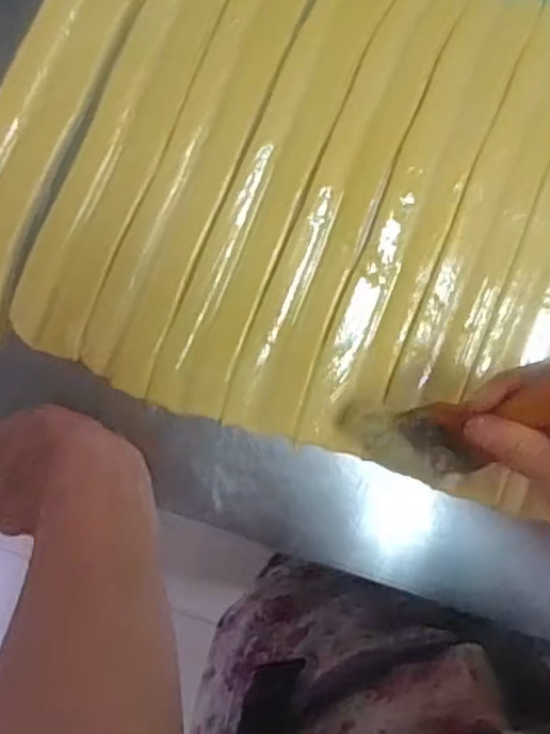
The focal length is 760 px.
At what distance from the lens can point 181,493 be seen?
0.480 m

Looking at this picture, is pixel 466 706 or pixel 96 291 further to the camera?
pixel 96 291

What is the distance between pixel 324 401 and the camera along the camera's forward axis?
1.542 feet

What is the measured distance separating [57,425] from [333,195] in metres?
0.211

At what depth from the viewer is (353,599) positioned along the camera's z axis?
560 mm

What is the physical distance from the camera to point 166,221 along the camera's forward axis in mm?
473

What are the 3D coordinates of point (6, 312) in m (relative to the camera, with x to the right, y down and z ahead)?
(-0.158, -0.034, 0.474)

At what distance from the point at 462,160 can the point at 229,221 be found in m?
0.152

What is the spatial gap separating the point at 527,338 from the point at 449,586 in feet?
0.543

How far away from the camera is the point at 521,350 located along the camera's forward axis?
1.578 feet

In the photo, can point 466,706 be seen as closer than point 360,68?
Yes

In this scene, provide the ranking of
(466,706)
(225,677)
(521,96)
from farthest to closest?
(225,677), (521,96), (466,706)

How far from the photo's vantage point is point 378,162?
46.8cm

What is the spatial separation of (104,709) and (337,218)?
0.295m

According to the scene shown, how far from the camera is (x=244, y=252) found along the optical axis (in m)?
0.474

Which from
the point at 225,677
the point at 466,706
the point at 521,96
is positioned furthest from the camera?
the point at 225,677

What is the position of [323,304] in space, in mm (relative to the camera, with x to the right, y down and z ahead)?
(31, -40, 472)

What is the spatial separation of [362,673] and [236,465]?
141 millimetres

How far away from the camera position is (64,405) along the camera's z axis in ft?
1.529

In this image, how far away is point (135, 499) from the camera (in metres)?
0.412

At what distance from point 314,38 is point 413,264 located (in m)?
0.154

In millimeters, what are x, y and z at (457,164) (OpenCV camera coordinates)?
(117, -129, 468)

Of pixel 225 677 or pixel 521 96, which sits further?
pixel 225 677
